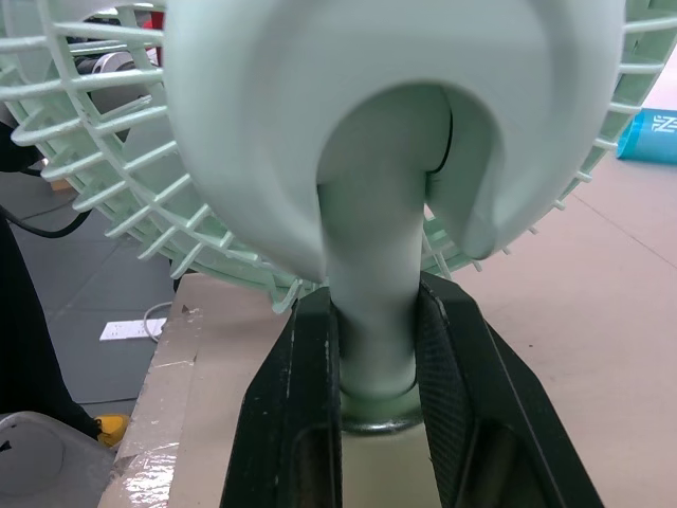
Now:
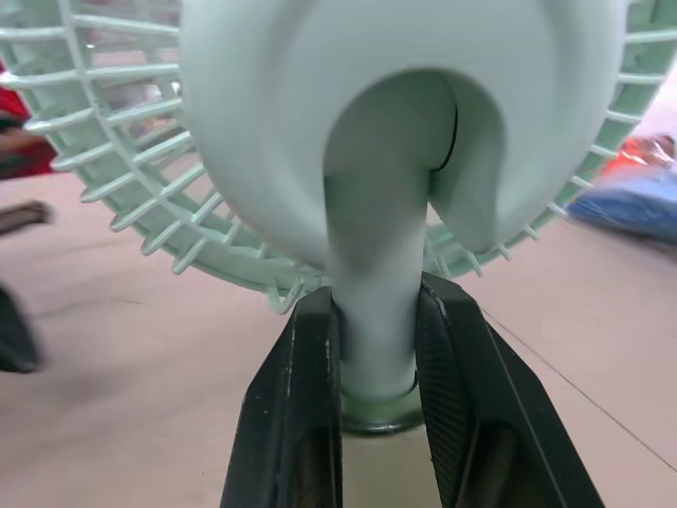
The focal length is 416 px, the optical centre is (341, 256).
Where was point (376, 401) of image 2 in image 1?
moved
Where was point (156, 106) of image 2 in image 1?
moved
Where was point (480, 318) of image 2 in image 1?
on the gripper
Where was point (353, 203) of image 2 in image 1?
moved
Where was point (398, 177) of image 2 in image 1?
moved
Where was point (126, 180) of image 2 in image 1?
moved
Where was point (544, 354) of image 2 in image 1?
out of view
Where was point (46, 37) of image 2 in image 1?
moved
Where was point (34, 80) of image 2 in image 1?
moved
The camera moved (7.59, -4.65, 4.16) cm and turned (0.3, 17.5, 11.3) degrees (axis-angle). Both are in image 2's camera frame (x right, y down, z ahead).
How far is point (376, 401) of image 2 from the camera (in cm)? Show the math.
Same point in image 1: it moved, so can't triangulate
Depth by eye: about 9.1 cm
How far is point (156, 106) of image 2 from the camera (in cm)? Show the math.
Same point in image 1: it moved, so can't triangulate
Depth by eye: about 7.8 cm
